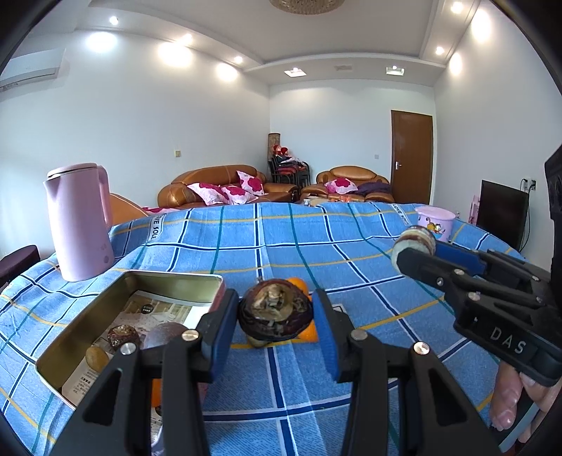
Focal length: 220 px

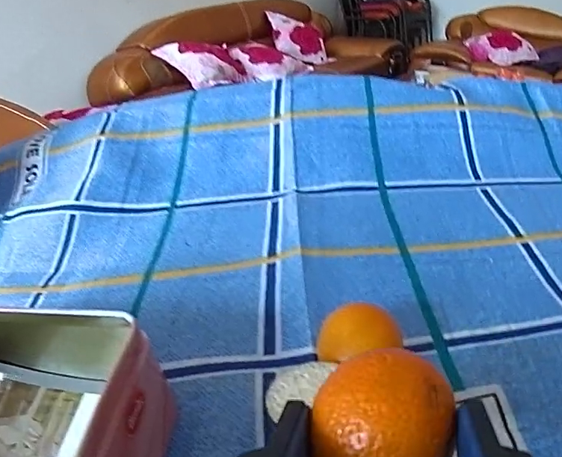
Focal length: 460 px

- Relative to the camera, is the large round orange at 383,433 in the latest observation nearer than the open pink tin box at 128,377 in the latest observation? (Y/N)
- Y.
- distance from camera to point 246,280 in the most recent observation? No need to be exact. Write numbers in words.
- Twenty-five centimetres.
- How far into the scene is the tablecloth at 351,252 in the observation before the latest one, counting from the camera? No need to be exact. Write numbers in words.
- Thirty-nine centimetres.
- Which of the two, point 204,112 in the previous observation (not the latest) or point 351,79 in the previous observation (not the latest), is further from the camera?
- Point 351,79 in the previous observation (not the latest).
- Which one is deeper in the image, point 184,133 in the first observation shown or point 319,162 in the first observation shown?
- Point 319,162 in the first observation shown.
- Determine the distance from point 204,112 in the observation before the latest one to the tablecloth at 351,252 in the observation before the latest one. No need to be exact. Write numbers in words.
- Three hundred twenty-three centimetres.
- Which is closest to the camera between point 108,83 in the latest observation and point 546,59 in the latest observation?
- Point 108,83 in the latest observation.
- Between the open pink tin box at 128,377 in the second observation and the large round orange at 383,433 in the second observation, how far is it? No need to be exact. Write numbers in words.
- Nine centimetres.
